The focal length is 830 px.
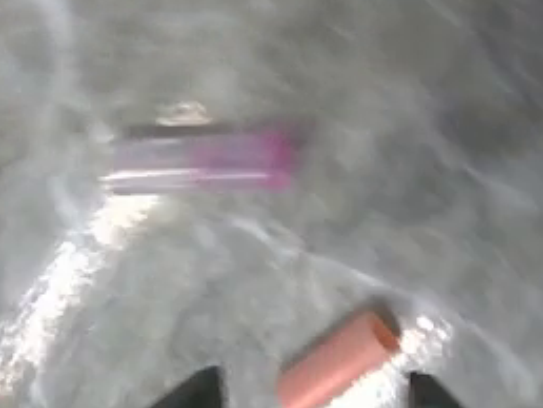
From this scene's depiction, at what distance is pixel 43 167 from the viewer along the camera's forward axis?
0.197m

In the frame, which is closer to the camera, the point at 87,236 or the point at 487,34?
the point at 487,34

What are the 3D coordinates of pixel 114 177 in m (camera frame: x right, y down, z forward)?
(-0.035, -0.006, 0.194)

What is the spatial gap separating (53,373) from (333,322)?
2.91 inches

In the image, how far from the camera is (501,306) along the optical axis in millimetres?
187

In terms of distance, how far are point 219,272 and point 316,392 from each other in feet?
0.121

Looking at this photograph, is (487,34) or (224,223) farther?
(224,223)

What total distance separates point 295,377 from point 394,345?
26mm

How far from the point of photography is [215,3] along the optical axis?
0.179m

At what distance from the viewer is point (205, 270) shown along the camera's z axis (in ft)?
0.647

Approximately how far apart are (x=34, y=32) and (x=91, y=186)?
0.116 feet

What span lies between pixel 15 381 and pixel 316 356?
0.079 meters

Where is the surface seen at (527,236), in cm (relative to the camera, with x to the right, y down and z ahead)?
(5.7, 0.7, 18.2)

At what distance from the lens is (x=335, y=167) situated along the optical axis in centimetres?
18.5

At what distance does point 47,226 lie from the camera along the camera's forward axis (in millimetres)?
201

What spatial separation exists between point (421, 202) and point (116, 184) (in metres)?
0.070

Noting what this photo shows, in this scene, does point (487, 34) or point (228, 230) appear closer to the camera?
point (487, 34)

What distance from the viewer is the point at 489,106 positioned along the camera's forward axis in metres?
0.175

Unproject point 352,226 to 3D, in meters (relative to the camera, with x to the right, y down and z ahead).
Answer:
(0.019, 0.005, 0.188)

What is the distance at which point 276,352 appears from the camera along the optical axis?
20.0 cm

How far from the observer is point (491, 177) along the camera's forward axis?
0.179 meters
